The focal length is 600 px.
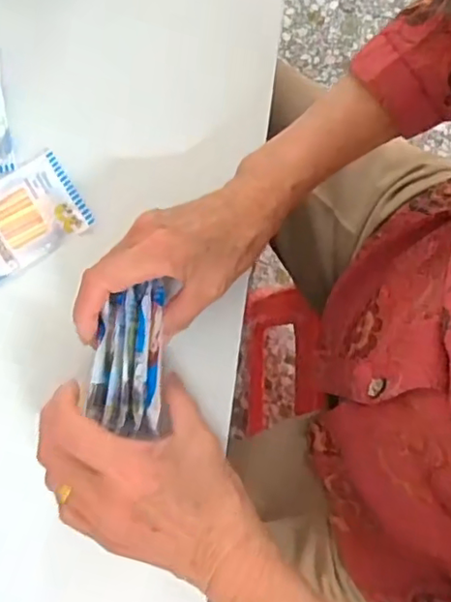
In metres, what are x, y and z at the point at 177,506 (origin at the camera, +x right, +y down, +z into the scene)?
(-0.025, 0.104, 0.323)

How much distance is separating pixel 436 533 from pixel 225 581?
13.2cm

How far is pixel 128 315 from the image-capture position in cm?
37.1

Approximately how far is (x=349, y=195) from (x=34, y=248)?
0.932 ft

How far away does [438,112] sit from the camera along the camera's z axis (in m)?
0.37

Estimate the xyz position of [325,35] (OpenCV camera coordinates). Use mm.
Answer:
(209, -558, 1185)

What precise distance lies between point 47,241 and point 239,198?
0.485 ft

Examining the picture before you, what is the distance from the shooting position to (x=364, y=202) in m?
0.53

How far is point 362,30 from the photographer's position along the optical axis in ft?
3.90

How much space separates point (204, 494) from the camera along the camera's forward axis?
1.076ft

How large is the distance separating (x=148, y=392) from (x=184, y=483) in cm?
6.2

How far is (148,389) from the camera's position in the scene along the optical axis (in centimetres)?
36.6

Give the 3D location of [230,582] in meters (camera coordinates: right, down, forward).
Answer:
(0.003, 0.144, 0.329)

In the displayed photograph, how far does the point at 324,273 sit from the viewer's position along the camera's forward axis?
0.57 m

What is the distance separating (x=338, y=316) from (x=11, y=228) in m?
0.26

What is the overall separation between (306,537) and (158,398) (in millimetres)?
211

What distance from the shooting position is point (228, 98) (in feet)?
2.05

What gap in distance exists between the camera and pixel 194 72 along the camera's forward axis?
61.9 centimetres
